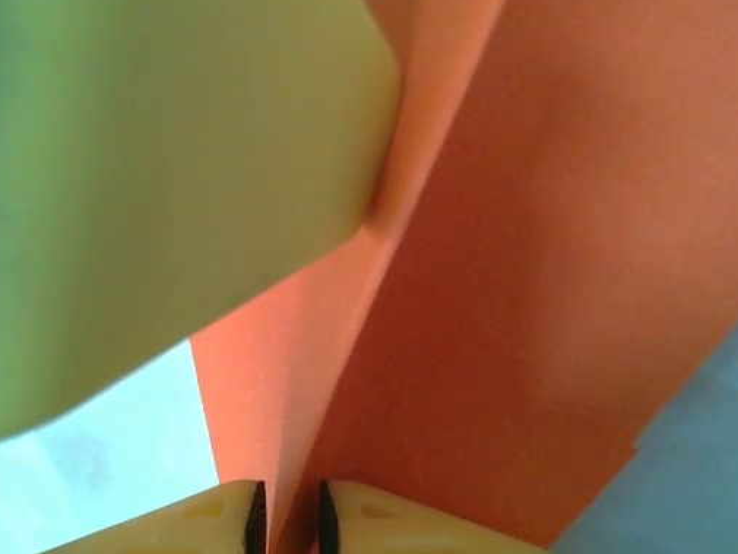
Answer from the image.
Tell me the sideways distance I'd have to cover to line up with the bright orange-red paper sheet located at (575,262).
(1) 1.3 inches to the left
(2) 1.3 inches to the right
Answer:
2
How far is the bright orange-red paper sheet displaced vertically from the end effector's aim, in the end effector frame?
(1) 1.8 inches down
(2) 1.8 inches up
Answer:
2
